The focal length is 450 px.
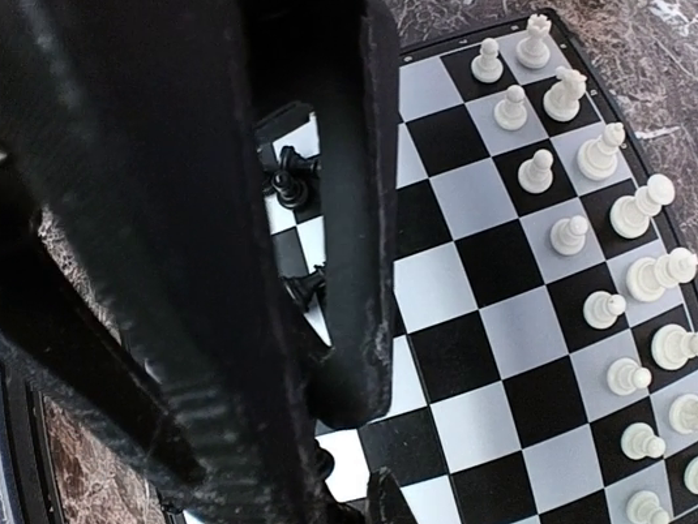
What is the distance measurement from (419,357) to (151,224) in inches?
6.55

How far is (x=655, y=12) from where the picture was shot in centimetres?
21.3

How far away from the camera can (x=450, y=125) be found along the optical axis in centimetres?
20.4

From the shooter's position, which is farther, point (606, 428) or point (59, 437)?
point (59, 437)

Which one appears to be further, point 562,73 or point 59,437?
point 59,437

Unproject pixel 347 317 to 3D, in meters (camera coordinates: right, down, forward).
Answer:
(0.000, 0.009, 0.074)

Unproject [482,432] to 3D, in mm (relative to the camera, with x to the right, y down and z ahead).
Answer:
(56, 70, 172)

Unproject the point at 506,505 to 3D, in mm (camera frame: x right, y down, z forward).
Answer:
(68, 102, 163)

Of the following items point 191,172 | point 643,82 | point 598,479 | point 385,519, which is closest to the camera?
point 191,172

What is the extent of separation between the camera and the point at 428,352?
18.3 centimetres

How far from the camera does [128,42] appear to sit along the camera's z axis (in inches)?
0.95

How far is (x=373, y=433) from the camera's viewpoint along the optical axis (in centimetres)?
18.0

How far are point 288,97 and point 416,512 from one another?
17.1cm

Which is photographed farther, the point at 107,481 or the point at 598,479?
the point at 107,481

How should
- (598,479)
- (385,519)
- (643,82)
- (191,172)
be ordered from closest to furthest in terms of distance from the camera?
(191,172)
(385,519)
(598,479)
(643,82)

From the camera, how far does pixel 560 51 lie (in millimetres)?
202

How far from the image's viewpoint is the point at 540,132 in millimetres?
195

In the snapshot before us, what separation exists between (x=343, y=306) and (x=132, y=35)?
56 millimetres

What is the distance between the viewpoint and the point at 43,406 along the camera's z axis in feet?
0.758

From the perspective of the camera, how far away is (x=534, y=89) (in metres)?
0.200

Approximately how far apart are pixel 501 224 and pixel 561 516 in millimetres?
132

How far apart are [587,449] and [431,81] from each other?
187 millimetres

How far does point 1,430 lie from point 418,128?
0.333 m
